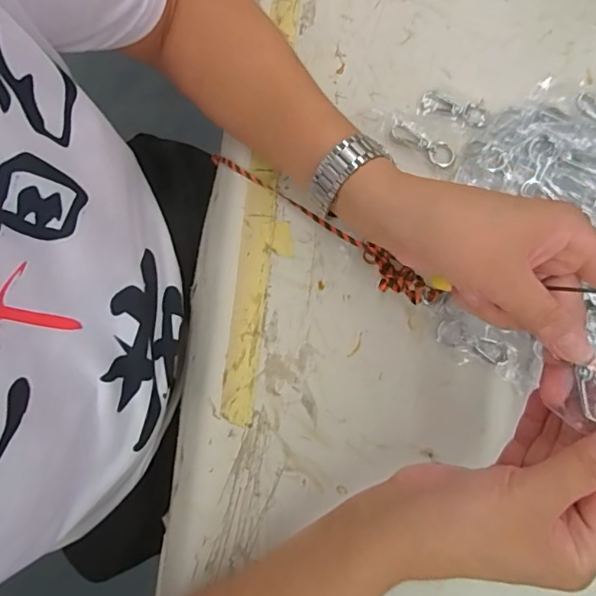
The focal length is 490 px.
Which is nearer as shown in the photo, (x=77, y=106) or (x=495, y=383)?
(x=77, y=106)

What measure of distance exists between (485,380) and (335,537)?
0.552 ft

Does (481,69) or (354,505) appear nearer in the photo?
(354,505)

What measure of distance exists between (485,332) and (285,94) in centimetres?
23.1

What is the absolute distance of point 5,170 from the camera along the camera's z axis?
0.712 ft

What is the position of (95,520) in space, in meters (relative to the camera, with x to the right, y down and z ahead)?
(-0.165, 0.179, 0.419)

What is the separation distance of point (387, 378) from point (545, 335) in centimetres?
13.0

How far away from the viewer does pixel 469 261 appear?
283 mm

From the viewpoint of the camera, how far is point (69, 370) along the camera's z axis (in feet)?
0.95

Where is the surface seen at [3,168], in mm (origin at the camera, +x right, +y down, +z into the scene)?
(-133, -59, 216)

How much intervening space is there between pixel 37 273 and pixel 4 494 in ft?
0.35

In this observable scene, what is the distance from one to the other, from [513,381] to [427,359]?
67 millimetres

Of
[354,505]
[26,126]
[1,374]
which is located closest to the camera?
[26,126]

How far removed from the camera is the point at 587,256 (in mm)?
281

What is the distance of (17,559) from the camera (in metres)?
0.28

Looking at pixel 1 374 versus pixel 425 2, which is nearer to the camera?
pixel 1 374

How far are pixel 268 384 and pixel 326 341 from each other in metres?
0.06

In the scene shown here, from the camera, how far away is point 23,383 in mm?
258

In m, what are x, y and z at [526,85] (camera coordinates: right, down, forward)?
(0.193, -0.182, 0.407)

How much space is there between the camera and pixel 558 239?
277mm

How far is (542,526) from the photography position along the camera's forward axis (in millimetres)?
261

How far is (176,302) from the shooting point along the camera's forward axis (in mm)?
381

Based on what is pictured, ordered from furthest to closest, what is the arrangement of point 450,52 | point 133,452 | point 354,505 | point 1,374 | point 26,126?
point 450,52
point 133,452
point 354,505
point 1,374
point 26,126
